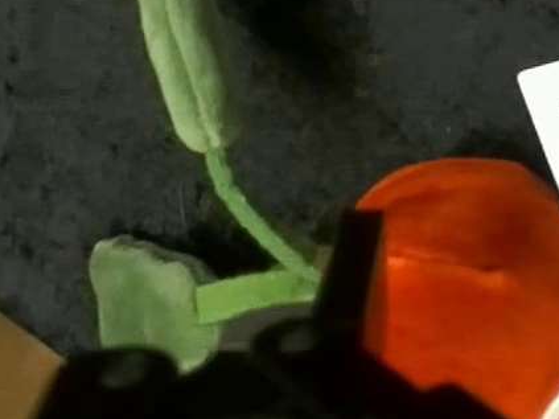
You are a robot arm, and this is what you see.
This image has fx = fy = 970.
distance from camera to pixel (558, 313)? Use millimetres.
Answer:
about 196mm
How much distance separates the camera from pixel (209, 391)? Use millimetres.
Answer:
about 120mm
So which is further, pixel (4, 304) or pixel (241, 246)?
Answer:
pixel (4, 304)
